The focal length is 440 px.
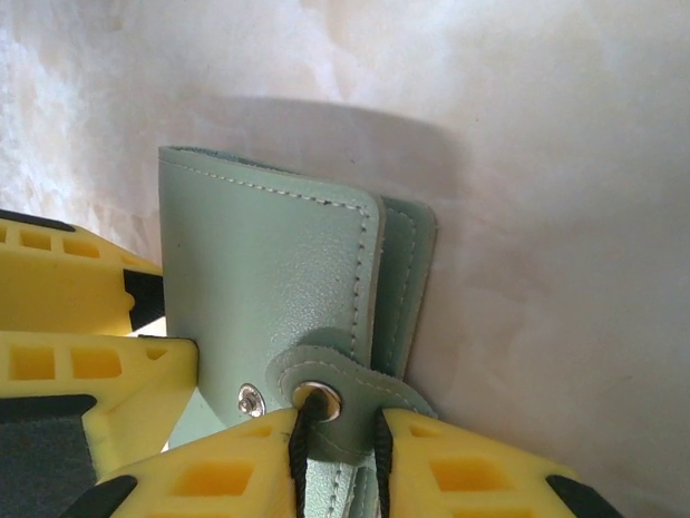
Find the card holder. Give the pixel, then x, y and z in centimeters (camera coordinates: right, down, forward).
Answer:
(263, 271), at (-1.7, 0.3, 9.3)

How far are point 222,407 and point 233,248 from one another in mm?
43

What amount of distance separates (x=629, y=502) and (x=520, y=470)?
0.071 ft

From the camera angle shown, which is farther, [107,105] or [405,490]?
[107,105]

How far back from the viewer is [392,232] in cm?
8.5

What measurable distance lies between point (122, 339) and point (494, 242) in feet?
0.289

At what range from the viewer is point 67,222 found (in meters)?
0.215

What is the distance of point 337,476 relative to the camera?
0.306 ft

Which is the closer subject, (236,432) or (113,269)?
(236,432)

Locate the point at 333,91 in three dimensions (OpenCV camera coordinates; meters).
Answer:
(-0.002, -0.036, 0.094)

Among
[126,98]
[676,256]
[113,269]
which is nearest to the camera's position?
[676,256]

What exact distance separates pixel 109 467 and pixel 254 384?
33 millimetres

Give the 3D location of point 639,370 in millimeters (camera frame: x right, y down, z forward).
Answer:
(44, 17, 66)

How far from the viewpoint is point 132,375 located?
96mm

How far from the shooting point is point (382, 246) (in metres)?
0.085

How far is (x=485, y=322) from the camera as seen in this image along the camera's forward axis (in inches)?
3.17

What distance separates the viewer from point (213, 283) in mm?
105

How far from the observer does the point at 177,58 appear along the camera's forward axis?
130 mm
